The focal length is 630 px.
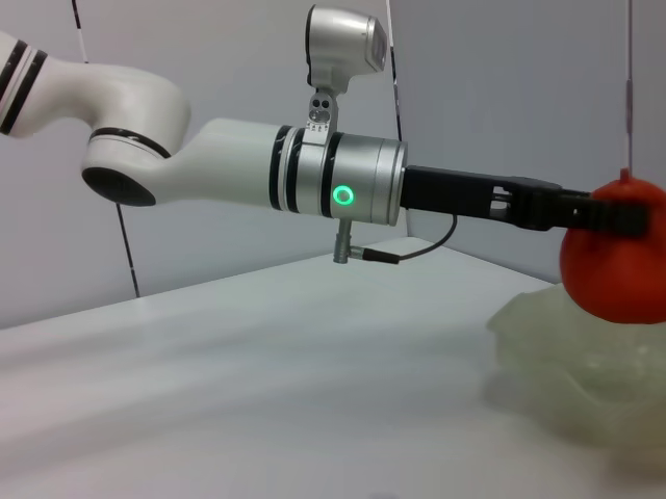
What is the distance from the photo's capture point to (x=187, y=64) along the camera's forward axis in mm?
799

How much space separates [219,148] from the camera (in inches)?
15.96

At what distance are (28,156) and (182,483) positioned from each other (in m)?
0.51

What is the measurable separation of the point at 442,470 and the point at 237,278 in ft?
1.68

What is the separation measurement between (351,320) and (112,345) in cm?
25.3

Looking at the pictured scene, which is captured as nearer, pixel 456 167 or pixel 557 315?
pixel 557 315

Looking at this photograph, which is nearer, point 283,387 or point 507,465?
point 507,465

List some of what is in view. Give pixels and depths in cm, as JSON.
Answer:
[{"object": "pale-green plate", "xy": [583, 365], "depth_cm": 47.9}, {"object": "orange", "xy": [613, 250], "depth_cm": 36.9}]

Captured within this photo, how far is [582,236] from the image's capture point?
1.263ft

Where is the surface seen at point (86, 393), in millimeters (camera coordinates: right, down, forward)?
(-225, 127, 565)

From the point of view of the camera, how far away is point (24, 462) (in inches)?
18.29

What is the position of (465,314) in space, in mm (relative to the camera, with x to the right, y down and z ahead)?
(127, 64, 640)

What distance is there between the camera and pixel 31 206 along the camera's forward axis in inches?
30.33

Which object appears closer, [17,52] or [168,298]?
[17,52]

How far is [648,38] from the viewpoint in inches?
20.05

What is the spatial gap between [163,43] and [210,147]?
0.44m

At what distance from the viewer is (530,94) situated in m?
0.66

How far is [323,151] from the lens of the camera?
15.65 inches
